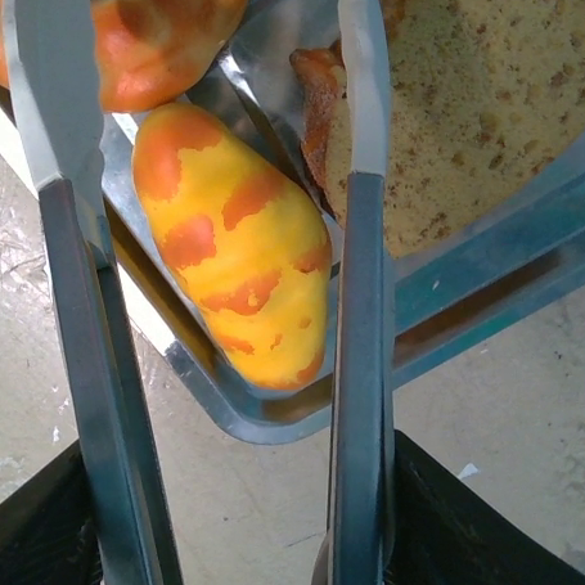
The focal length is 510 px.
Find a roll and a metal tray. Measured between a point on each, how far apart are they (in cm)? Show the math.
Roll: pixel (234, 242), depth ≈ 17.3 cm
Metal tray: pixel (260, 426), depth ≈ 24.1 cm
Difference in the image plane ≈ 8.3 cm
Depth difference = 24.1 - 17.3 = 6.8 cm
Distance = sqrt(difference in the image plane^2 + depth difference^2) = sqrt(8.3^2 + 6.8^2) = 10.7 cm
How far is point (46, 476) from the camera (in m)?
0.073
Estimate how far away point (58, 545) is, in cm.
6.9
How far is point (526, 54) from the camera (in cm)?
17.2
